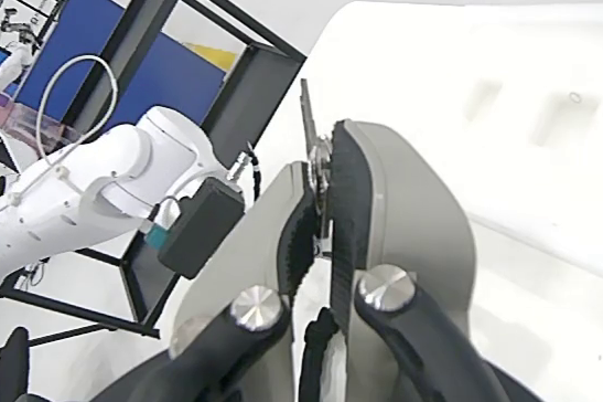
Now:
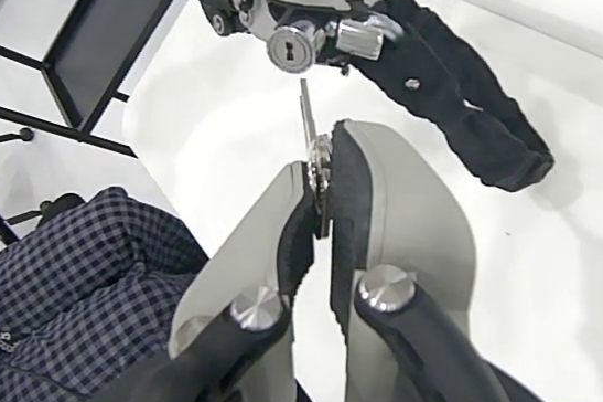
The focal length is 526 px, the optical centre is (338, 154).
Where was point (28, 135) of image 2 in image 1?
[107, 327]
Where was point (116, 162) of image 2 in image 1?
hidden
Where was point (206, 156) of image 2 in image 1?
hidden
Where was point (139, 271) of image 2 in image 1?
out of view
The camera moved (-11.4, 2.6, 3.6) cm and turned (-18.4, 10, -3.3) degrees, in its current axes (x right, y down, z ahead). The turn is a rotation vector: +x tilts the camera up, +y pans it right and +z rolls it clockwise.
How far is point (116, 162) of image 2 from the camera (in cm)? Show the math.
Same point in image 1: hidden, so can't triangulate
Depth ≈ 177.0 cm
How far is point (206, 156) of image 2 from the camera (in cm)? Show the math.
Same point in image 1: hidden, so can't triangulate
Depth ≈ 64.2 cm
